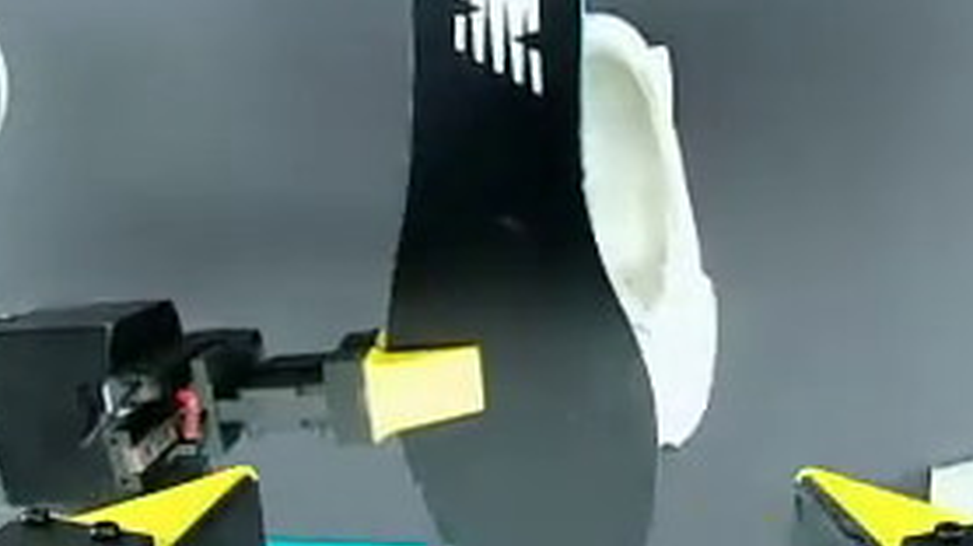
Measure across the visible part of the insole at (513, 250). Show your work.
Real span ≈ 6.7 cm
Edges: (392, 271), (593, 238)
Apparent span = √((593 - 392)² + (271 - 238)²) = 204 px
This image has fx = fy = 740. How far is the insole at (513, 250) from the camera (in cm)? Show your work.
Depth = focal length · real span / apparent span = 740 · 6.7 / 204 = 24.3 cm
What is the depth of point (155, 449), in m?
0.182
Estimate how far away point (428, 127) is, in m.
0.241
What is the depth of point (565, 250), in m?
0.239
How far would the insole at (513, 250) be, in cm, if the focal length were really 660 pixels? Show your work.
Depth = focal length · real span / apparent span = 660 · 6.7 / 204 = 21.7 cm
